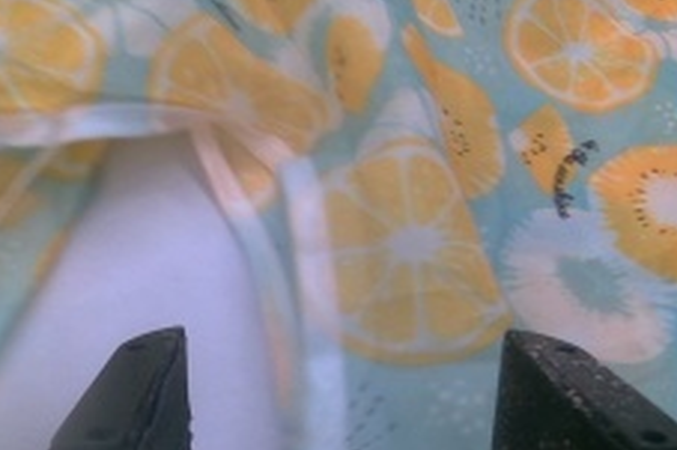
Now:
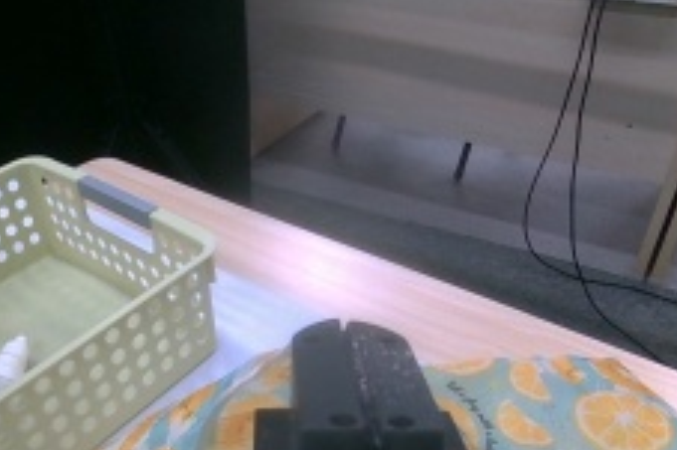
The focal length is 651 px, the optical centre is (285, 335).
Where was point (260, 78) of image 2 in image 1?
out of view
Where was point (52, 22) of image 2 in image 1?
out of view
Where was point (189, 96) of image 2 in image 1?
out of view
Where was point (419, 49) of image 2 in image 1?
out of view
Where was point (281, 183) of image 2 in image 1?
out of view
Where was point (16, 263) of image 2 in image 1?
out of view
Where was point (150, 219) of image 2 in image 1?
out of view
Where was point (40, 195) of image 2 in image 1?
out of view
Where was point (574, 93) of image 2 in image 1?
out of view
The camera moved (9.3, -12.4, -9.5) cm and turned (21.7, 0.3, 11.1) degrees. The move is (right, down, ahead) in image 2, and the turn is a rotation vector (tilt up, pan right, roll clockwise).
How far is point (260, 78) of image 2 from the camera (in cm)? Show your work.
Match in image 1: out of view, so can't triangulate
Depth ~ 173.2 cm
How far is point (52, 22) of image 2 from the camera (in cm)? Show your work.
Match in image 1: out of view, so can't triangulate
Depth ~ 132.1 cm
